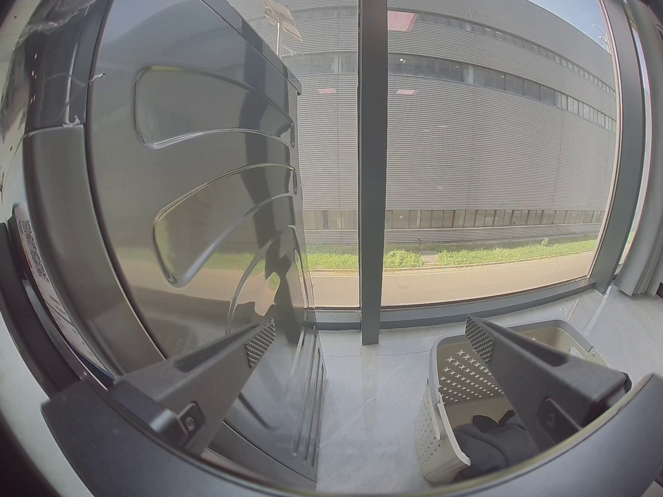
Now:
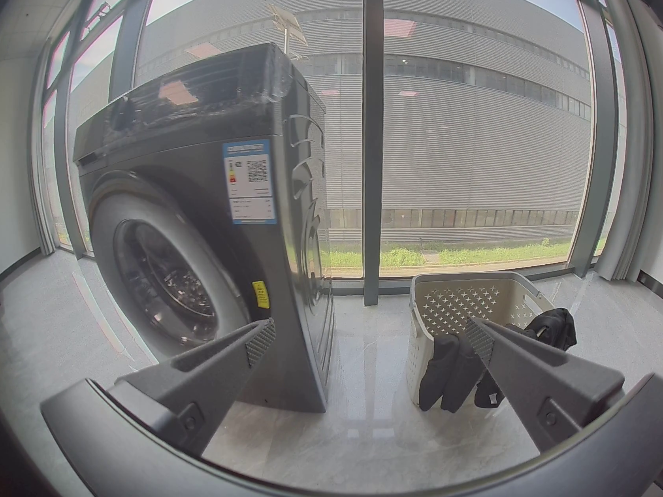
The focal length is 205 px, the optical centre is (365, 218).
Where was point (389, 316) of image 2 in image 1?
[392, 359]
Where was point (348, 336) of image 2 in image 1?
[341, 387]
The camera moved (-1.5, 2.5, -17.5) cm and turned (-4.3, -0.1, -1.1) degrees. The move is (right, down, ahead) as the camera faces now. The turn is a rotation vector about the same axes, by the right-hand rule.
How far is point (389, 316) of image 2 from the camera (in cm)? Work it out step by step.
Match in image 1: (392, 359)
Lens distortion: too large to triangulate
Depth by eye: about 86.9 cm
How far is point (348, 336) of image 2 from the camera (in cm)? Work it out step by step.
Match in image 1: (341, 387)
Lens distortion: too large to triangulate
Depth by eye: about 75.6 cm
